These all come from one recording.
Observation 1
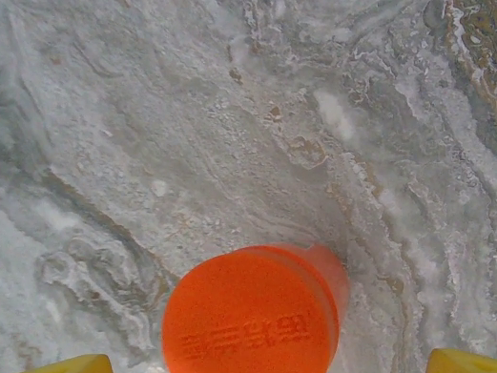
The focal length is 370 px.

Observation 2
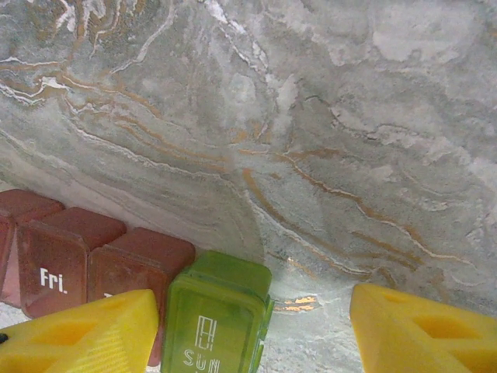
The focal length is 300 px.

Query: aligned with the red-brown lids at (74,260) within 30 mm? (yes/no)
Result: No.
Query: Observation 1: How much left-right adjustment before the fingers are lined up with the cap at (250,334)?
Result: Left: 5 mm.
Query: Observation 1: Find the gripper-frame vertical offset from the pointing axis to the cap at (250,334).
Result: Up: 1 mm.
